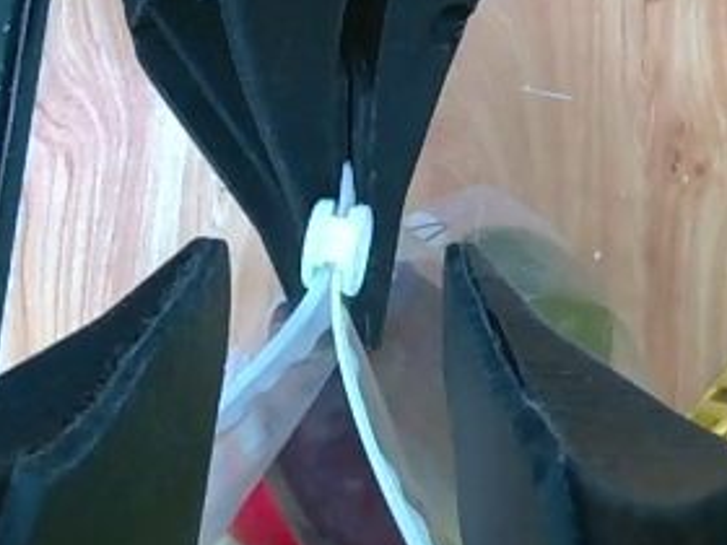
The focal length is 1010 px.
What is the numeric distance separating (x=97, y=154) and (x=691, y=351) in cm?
25.7

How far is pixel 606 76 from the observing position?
1.398 ft

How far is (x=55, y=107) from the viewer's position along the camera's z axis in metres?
0.412

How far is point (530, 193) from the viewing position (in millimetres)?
421

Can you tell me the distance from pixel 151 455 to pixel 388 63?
0.083 m

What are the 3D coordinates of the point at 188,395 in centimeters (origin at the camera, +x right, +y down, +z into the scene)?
(-2.0, 1.4, 11.9)

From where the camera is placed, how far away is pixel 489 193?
42.0 cm

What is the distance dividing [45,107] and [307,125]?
0.278 meters

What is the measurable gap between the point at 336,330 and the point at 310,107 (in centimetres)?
4.0

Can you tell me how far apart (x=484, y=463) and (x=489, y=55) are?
1.136 feet

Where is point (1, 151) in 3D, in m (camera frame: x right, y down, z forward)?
(-0.147, -0.050, 0.410)

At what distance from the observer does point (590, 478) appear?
0.069m

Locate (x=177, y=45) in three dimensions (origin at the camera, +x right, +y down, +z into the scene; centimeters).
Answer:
(-3.6, -4.4, 19.0)

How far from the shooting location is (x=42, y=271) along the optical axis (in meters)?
0.407

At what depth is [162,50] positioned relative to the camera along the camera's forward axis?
0.197 metres

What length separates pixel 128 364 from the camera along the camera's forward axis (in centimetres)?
10.0

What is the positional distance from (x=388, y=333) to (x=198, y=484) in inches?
4.02

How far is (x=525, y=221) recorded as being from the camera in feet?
1.364
